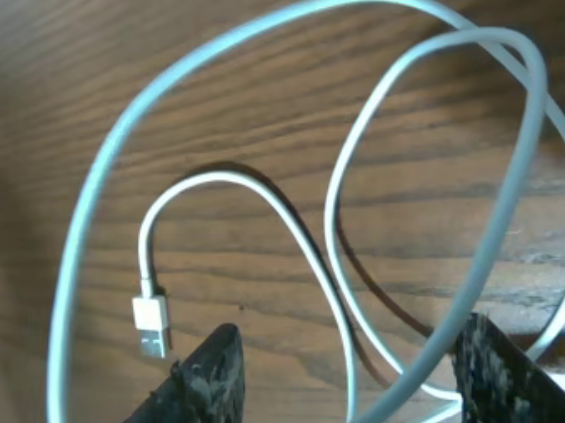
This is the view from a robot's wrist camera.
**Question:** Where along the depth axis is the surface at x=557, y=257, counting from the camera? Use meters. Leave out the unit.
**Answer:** 0.13

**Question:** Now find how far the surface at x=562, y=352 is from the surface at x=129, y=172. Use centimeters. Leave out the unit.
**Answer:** 18

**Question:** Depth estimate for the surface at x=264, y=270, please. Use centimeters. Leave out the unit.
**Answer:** 20

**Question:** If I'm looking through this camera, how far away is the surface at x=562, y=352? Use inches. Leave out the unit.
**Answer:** 5

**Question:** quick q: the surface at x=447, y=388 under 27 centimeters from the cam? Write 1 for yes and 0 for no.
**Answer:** 1

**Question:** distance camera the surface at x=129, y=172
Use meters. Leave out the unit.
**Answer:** 0.24

